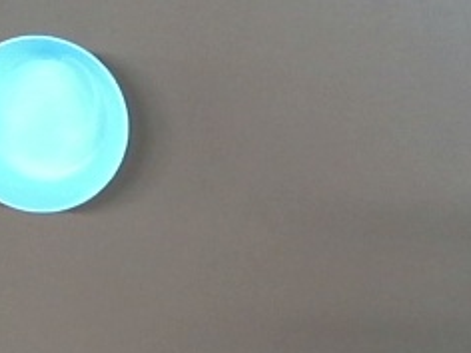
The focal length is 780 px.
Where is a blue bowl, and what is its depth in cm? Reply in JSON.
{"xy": [38, 106], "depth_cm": 55.8}
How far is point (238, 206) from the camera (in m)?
0.585
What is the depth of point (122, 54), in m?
0.551
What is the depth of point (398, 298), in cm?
60.8
